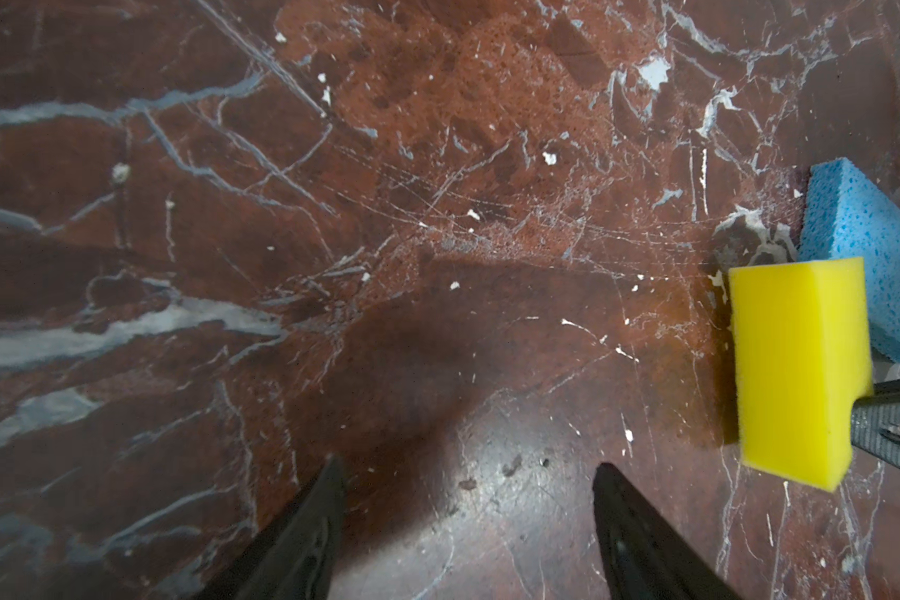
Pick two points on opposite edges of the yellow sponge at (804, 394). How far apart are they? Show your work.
Physical size ≈ 8.8 cm
Endpoints: (796, 263), (811, 485)
Size in pixels = √((811 - 796)² + (485 - 263)²) = 223 px
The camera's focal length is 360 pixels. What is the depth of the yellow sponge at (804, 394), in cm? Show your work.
Distance = focal length · physical size / size in pixels = 360 · 8.8 / 223 = 14.2 cm
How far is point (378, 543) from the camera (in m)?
0.11
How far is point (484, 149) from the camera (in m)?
0.14
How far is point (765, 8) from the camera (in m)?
0.21
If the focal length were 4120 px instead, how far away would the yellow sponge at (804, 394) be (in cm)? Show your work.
Distance = focal length · physical size / size in pixels = 4120 · 8.8 / 223 = 162.6 cm
